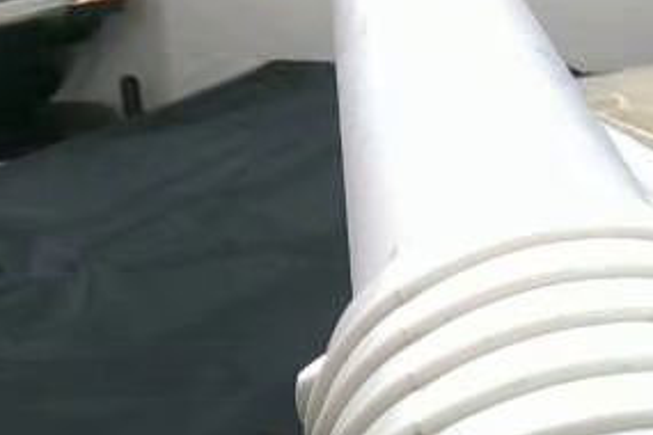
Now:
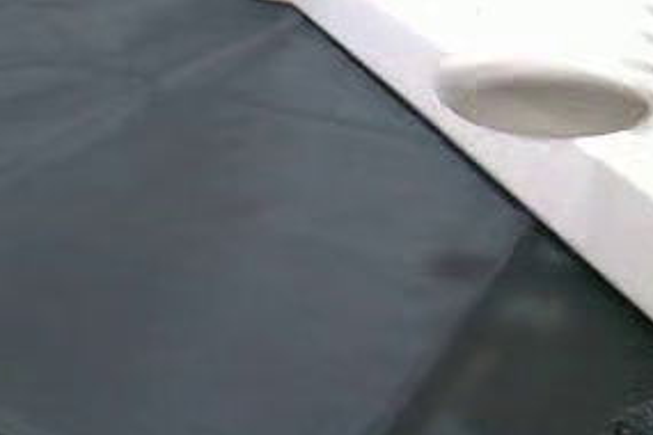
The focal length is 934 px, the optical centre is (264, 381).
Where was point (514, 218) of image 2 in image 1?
out of view
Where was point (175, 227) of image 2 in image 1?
out of view
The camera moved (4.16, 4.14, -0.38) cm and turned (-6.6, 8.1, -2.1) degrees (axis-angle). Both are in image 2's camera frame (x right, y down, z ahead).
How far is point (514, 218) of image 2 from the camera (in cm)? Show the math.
In image 1: out of view, so can't triangulate
Depth ≈ 34.5 cm
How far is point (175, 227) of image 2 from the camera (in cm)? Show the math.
In image 1: out of view, so can't triangulate
Depth ≈ 33.3 cm
